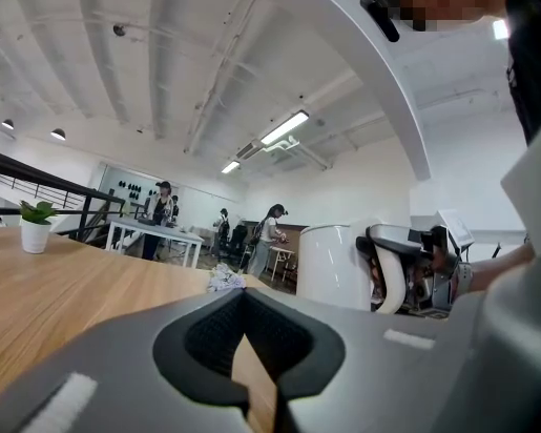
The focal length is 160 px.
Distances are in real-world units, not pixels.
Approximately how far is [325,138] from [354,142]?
65.4cm

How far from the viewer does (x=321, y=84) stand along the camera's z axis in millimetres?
2167

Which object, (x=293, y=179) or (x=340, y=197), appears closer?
(x=340, y=197)

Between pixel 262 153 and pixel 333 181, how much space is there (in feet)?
7.116

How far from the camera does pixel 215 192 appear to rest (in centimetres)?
594.2

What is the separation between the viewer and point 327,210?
3627 mm

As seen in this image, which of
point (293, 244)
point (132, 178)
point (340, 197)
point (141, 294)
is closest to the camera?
point (141, 294)

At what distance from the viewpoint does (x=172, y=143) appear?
505.0 cm

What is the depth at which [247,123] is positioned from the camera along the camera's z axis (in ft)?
11.662

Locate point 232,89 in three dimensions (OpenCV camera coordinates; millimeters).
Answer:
(-675, -2539, 2581)

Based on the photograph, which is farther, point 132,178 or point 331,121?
point 132,178

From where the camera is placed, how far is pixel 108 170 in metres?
4.177

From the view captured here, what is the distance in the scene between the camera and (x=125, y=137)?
13.040 ft

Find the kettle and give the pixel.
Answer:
(332, 267)

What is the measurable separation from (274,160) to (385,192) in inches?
121.23

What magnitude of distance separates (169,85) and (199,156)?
3.242 m

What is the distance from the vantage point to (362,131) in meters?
2.816

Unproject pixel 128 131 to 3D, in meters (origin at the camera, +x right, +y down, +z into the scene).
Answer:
(-5.141, -3.182, 4.008)
